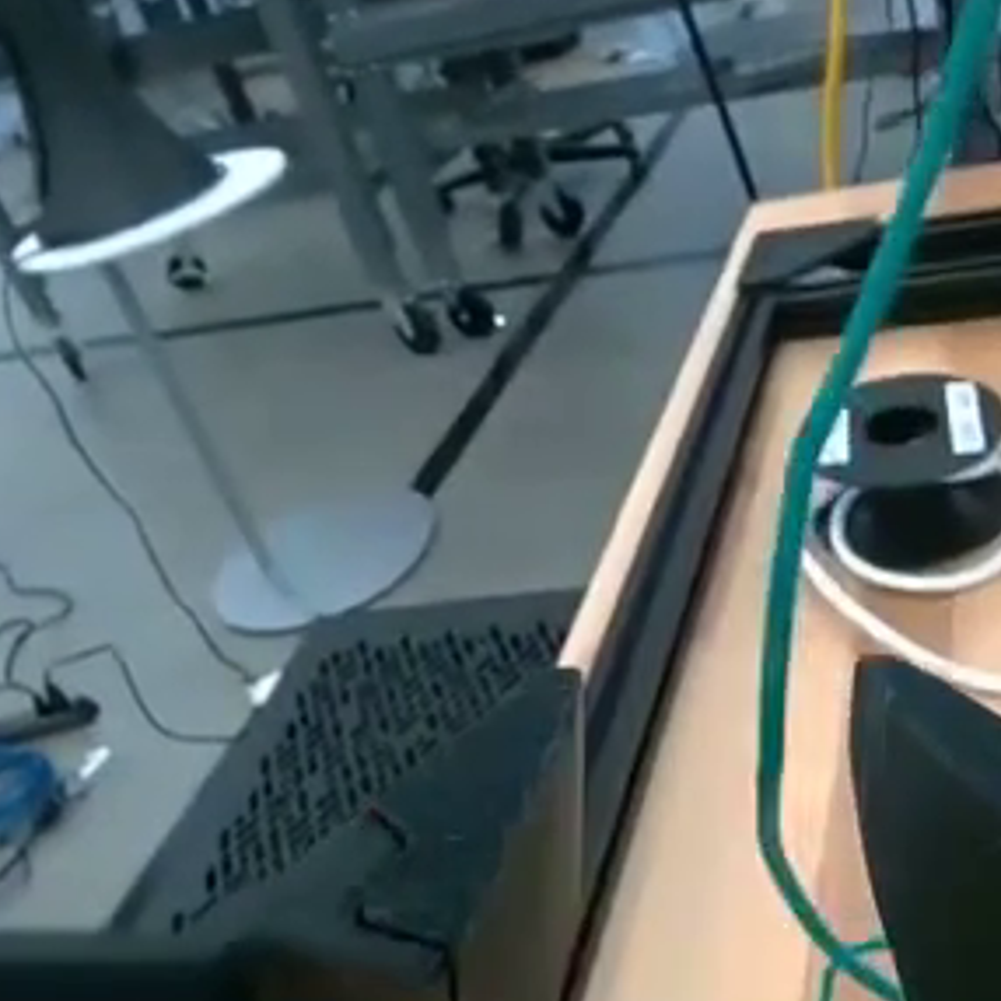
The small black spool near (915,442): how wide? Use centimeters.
4.7
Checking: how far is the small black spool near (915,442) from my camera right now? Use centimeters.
35.9
